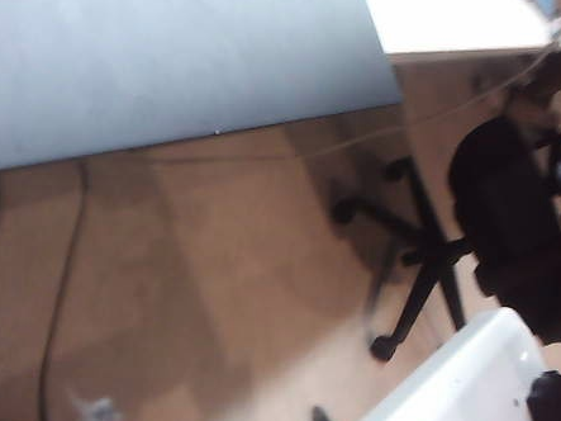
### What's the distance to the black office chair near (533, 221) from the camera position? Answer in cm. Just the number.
144.3

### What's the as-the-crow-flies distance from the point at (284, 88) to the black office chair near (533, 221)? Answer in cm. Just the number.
132.1

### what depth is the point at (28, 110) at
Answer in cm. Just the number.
17.7

